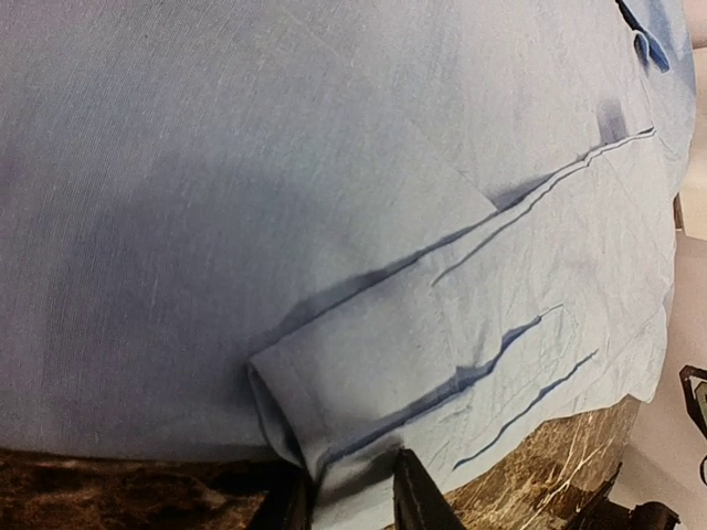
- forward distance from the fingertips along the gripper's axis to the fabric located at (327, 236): 2 centimeters
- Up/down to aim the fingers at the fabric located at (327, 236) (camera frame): up
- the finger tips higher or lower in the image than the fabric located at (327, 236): lower
